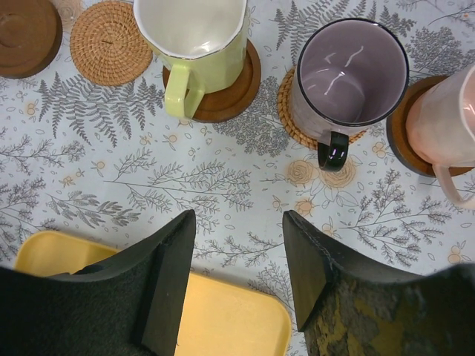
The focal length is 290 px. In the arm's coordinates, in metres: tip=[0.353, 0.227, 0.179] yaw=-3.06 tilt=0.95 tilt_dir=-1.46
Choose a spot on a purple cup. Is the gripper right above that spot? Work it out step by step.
Purple cup: pixel (352, 77)
Going straight down, the gripper lands at: (248, 209)
Offset right in the picture ≈ 0.111 m
Offset up in the picture ≈ 0.139 m
Picture right, in the arm's axes = (cos(yaw), sin(yaw)) = (cos(-3.06), sin(-3.06)) = (-0.997, -0.082)
Picture up, in the arm's axes = (-sin(yaw), cos(yaw)) = (0.082, -0.997)
Move = offset right × picture right + offset up × picture up = 0.111 × (-0.997, -0.082) + 0.139 × (0.082, -0.997) = (-0.099, -0.148) m
Goal = tip + move = (0.353, 0.227) + (-0.099, -0.148) = (0.254, 0.079) m
Distance to move = √((-0.099)² + (-0.148)²) = 0.178 m
Lined up (within 0.02 m)? 0.178 ≥ 0.02, so no
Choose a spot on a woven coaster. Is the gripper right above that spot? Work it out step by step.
Woven coaster: pixel (111, 53)
Going straight down, the gripper lands at: (248, 209)
Offset right in the picture ≈ -0.154 m
Offset up in the picture ≈ 0.177 m
Picture right, in the arm's axes = (cos(yaw), sin(yaw)) = (cos(-3.06), sin(-3.06)) = (-0.997, -0.082)
Picture up, in the arm's axes = (-sin(yaw), cos(yaw)) = (0.082, -0.997)
Move = offset right × picture right + offset up × picture up = -0.154 × (-0.997, -0.082) + 0.177 × (0.082, -0.997) = (0.168, -0.164) m
Goal = tip + move = (0.353, 0.227) + (0.168, -0.164) = (0.521, 0.063) m
Distance to move = √(0.168² + (-0.164)²) = 0.235 m
Lined up (within 0.02 m)? 0.235 ≥ 0.02, so no
